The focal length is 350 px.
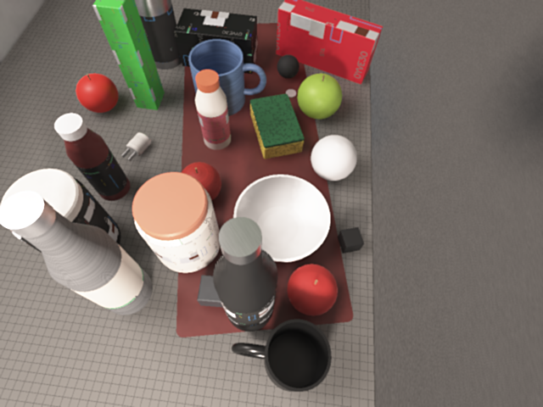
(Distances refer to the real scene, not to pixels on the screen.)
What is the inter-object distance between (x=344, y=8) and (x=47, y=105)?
0.607 meters

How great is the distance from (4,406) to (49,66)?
1.797ft

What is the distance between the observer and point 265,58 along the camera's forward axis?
666 mm

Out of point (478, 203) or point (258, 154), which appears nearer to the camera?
point (258, 154)

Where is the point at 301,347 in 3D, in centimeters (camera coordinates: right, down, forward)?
(3.6, 17.3, 42.4)

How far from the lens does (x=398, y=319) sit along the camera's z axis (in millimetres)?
1228

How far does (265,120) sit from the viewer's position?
0.549 metres

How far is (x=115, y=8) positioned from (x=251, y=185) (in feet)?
0.913

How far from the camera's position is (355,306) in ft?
1.484

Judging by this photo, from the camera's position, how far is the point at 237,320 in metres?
0.372

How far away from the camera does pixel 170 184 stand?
392 millimetres

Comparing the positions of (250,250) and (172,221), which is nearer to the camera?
(250,250)

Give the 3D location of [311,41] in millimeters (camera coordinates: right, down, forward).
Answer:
(70, -282, 612)

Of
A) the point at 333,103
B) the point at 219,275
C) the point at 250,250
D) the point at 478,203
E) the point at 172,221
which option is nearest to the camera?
the point at 250,250

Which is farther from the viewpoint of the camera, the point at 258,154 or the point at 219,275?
the point at 258,154

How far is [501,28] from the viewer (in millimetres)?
2001

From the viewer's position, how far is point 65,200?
37.1 centimetres

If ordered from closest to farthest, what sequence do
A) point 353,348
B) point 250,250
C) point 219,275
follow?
point 250,250 < point 219,275 < point 353,348

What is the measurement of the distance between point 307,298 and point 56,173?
0.312 m

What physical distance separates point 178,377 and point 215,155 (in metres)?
0.316

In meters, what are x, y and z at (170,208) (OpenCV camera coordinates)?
(-0.108, 0.005, 0.378)

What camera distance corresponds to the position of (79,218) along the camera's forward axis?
38.1 cm

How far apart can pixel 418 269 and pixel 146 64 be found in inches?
46.06
